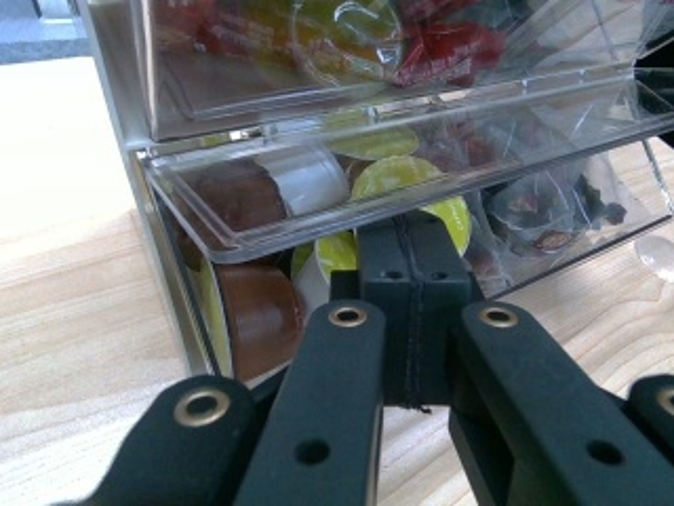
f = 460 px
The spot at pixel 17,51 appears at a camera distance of 138.7 cm.
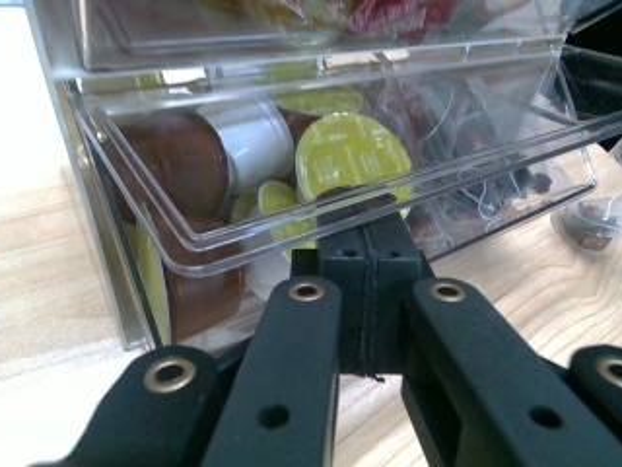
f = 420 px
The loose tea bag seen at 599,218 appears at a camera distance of 30.7 cm.
